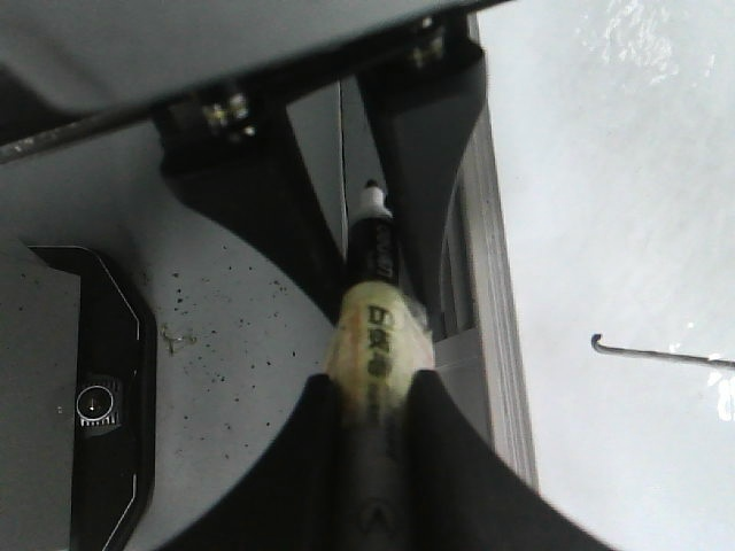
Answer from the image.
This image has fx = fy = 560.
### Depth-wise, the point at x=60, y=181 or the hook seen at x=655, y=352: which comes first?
the hook seen at x=655, y=352

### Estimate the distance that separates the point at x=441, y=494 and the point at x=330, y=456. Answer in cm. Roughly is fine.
about 2 cm

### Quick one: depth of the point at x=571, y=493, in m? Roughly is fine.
about 0.24 m

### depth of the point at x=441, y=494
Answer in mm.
about 73 mm

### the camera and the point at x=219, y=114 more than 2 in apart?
yes

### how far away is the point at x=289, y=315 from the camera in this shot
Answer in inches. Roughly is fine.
about 42 in

